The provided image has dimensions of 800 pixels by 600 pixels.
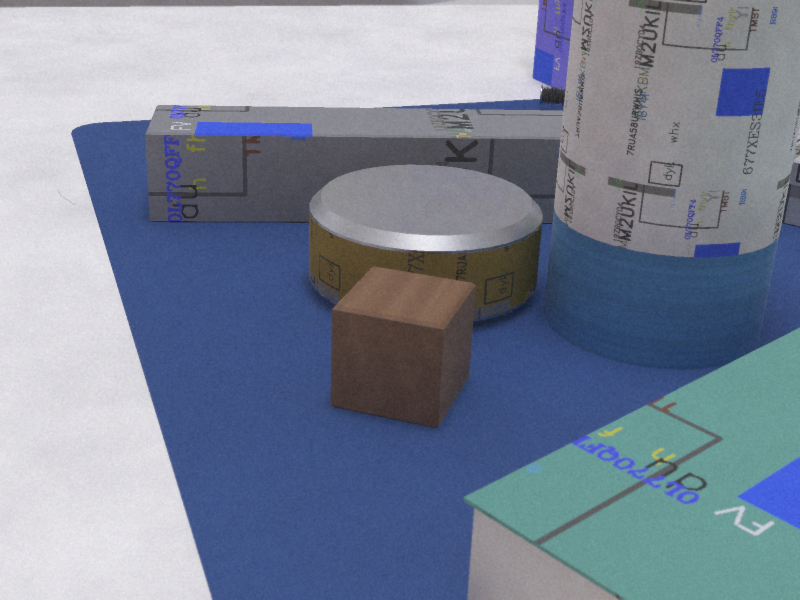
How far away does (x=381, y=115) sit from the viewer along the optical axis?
1.648ft

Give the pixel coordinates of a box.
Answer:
[326, 145]

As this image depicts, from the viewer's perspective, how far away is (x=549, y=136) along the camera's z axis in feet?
1.582

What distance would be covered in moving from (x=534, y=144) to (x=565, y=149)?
4.08 inches

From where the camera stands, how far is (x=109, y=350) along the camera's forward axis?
14.78 inches

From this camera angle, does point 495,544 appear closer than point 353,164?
Yes

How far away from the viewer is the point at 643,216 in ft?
1.175

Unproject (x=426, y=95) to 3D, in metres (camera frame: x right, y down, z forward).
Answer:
(0.016, -0.124, 0.695)

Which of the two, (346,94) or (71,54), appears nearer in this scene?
(346,94)

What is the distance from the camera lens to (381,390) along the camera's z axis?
0.337m

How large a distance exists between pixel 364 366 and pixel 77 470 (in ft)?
0.279

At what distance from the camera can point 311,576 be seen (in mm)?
273

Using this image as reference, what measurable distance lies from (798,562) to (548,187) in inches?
10.96

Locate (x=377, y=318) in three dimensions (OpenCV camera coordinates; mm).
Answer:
(-6, 5, 328)

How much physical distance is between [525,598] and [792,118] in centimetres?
18.9

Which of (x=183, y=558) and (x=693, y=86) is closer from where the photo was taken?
(x=183, y=558)

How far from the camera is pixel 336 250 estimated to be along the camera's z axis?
395 mm

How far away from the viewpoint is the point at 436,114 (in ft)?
1.664
